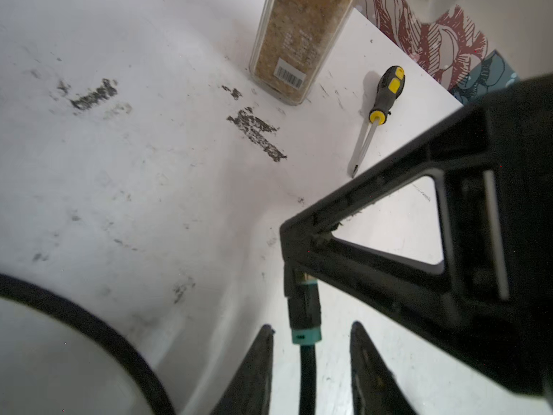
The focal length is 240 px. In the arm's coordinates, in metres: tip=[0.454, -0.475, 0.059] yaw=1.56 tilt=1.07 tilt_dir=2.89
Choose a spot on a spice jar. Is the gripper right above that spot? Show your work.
Spice jar: at (300, 40)
Going straight down, the gripper lands at: (308, 334)
Offset right in the image ≈ -0.013 m
Offset up in the image ≈ 0.159 m
Image right, in the arm's axes = (cos(yaw), sin(yaw)) = (cos(1.56), sin(1.56)) = (0.011, 1.000)
Image up, in the arm's axes = (-sin(yaw), cos(yaw)) = (-1.000, 0.011)
Move = offset right × image right + offset up × image up = -0.013 × (0.011, 1.000) + 0.159 × (-1.000, 0.011) = (-0.159, -0.011) m
Goal = tip + move = (0.454, -0.475) + (-0.159, -0.011) = (0.295, -0.486) m
Length of the move = √((-0.159)² + (-0.011)²) = 0.159 m
Lined up (within 0.02 m)? 0.159 ≥ 0.02, so no
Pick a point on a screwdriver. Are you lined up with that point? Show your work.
Screwdriver: at (378, 111)
Going straight down, the gripper lands at: (308, 334)
Offset right in the image ≈ 0.081 m
Offset up in the image ≈ 0.178 m
Image right, in the arm's axes = (cos(yaw), sin(yaw)) = (cos(1.56), sin(1.56)) = (0.011, 1.000)
Image up, in the arm's axes = (-sin(yaw), cos(yaw)) = (-1.000, 0.011)
Move = offset right × image right + offset up × image up = 0.081 × (0.011, 1.000) + 0.178 × (-1.000, 0.011) = (-0.177, 0.083) m
Goal = tip + move = (0.454, -0.475) + (-0.177, 0.083) = (0.277, -0.392) m
Length of the move = √((-0.177)² + 0.083²) = 0.195 m
Lined up (within 0.02 m)? 0.195 ≥ 0.02, so no
